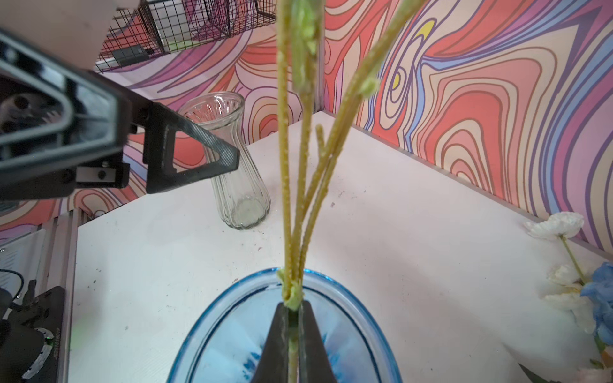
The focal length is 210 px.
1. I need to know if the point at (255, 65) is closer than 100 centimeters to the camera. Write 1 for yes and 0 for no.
1
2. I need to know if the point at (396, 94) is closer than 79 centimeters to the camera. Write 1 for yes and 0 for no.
1
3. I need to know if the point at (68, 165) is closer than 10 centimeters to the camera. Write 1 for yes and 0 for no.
1
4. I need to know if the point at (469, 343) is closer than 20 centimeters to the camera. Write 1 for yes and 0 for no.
0
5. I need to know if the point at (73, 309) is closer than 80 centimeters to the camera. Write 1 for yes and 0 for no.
1
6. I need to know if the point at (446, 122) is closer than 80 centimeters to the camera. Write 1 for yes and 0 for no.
1
